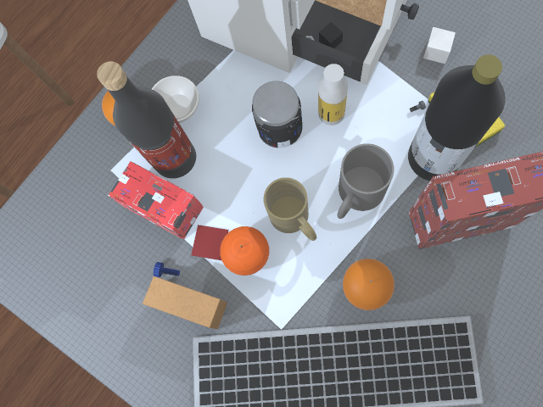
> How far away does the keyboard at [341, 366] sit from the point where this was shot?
829 mm
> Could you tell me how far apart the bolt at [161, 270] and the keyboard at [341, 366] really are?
322 mm
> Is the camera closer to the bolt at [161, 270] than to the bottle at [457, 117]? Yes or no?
no
